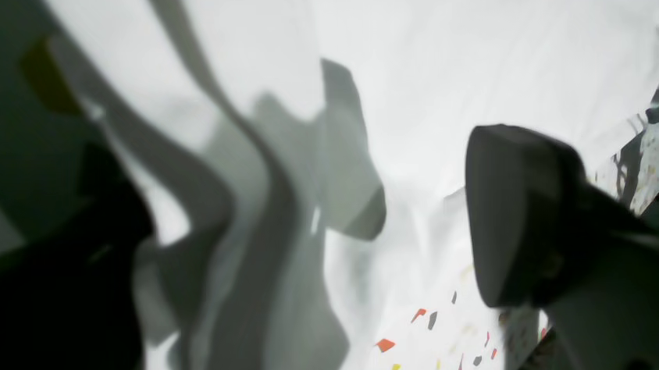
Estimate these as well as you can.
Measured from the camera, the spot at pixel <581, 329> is 6.9 cm away.
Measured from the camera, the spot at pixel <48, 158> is 9.6 cm away.
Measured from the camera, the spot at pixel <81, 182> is 10.0 cm away.
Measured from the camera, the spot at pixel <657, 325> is 5.5 cm away.
